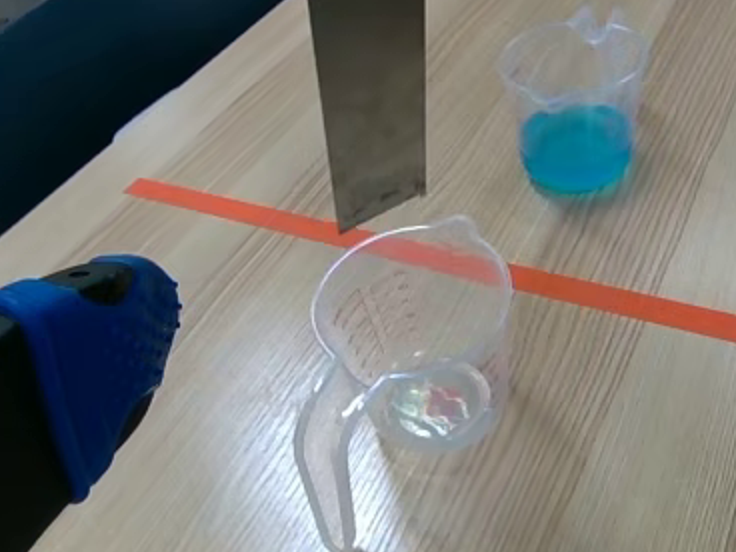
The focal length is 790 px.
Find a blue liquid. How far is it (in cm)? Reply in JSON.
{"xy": [577, 151], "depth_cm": 50.2}
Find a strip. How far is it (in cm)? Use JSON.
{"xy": [657, 311], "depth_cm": 44.4}
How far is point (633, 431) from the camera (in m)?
0.391
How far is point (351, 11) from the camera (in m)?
0.226
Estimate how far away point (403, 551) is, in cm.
36.5
